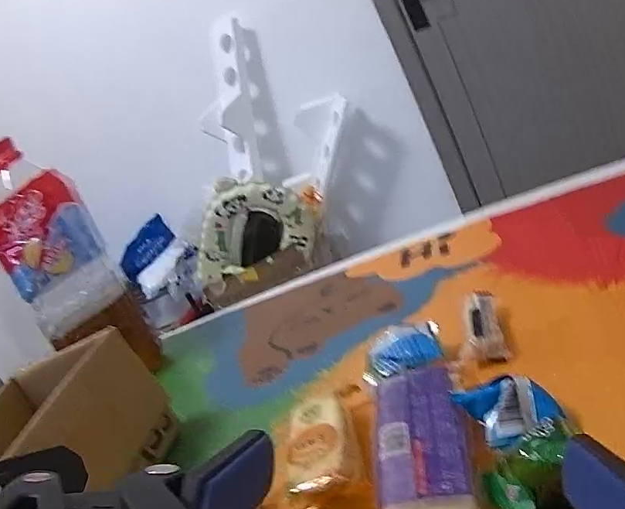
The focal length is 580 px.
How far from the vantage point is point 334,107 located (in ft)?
6.061

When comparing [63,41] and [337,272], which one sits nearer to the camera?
[337,272]

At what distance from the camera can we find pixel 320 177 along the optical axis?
6.203 ft

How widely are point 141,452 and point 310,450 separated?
0.152 metres

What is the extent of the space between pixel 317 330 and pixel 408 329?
147 mm

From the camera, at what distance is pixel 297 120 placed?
1960 millimetres

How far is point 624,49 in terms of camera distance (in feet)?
5.403

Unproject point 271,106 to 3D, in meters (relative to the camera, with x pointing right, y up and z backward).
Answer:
(-0.153, 0.517, -1.987)

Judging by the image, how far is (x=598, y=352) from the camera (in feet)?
0.954

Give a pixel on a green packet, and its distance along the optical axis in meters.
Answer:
[515, 481], 0.208 meters

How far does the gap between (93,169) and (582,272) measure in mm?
2177

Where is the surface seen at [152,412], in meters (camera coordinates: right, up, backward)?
(-0.124, -0.116, -0.415)

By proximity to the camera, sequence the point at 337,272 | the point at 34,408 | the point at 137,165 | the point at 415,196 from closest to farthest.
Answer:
the point at 34,408 → the point at 337,272 → the point at 415,196 → the point at 137,165

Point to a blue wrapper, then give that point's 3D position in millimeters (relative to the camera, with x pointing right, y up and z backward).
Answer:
(508, 406), at (90, -70, -250)

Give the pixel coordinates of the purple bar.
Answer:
[418, 442]

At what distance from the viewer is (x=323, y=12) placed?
1825 mm

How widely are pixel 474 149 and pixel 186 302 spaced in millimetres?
1285

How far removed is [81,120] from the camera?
2.148 m

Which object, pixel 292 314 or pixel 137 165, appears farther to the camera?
pixel 137 165

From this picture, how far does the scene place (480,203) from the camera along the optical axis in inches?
77.91

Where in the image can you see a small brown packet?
(485, 325)
